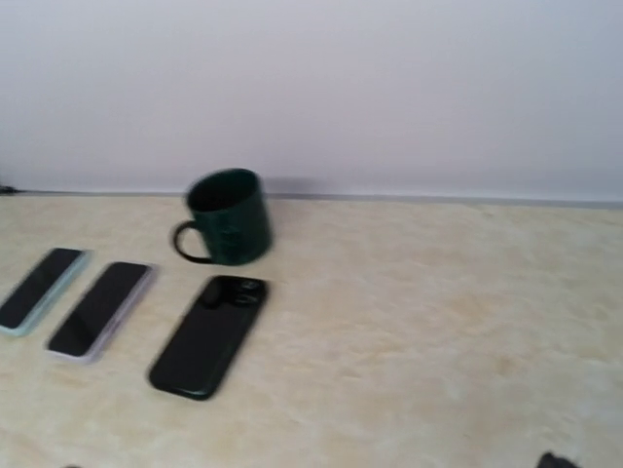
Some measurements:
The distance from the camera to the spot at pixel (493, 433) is 36.1cm.
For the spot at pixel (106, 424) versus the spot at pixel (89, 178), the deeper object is the spot at pixel (89, 178).
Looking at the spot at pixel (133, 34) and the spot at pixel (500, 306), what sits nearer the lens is the spot at pixel (500, 306).
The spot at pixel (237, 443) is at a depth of 39.6cm.
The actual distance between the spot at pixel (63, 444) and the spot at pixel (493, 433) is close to 38.0cm.
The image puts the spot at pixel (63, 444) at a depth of 41.7cm.
